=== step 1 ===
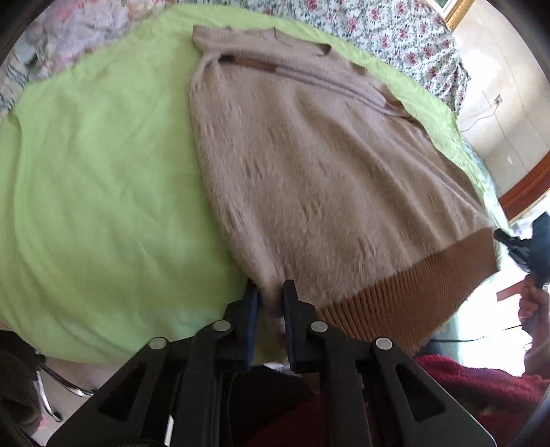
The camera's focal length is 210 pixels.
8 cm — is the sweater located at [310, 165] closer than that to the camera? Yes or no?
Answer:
no
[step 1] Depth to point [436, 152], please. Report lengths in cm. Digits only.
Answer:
33.1
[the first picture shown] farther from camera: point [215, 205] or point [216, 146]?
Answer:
point [216, 146]
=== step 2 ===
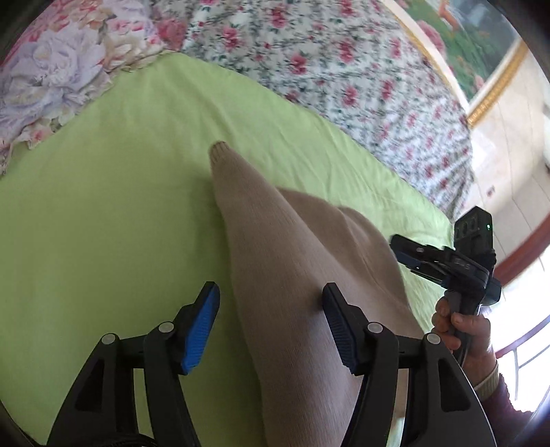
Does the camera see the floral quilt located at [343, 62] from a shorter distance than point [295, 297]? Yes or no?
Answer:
no
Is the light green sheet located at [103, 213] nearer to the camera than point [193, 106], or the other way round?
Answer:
light green sheet located at [103, 213]
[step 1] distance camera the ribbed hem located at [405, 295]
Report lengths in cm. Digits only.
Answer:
15.3
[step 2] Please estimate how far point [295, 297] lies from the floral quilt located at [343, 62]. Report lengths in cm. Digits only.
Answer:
45.0
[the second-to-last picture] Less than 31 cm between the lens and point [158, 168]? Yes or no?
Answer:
yes
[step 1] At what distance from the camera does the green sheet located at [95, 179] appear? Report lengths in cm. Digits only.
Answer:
11.5
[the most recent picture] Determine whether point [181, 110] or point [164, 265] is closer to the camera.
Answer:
point [164, 265]
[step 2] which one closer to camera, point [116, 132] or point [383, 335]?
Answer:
point [383, 335]
